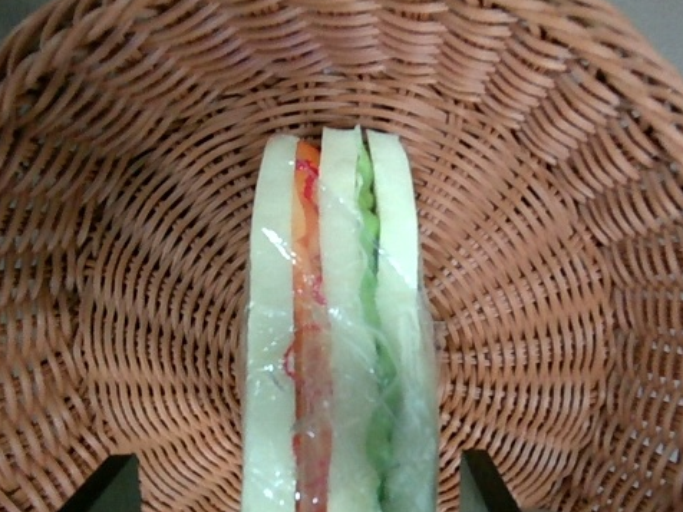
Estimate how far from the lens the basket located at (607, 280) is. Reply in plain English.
From where the picture was taken, the basket located at (607, 280) is about 0.207 meters away.

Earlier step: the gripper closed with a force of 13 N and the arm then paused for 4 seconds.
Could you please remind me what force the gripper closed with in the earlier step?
The gripper closed with a force of 13 N.

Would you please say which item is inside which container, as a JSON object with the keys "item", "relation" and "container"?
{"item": "sandwich", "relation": "in", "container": "basket"}

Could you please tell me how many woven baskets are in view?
One basket

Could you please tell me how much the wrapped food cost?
I'm sorry, but I can't tell its price from the photo.

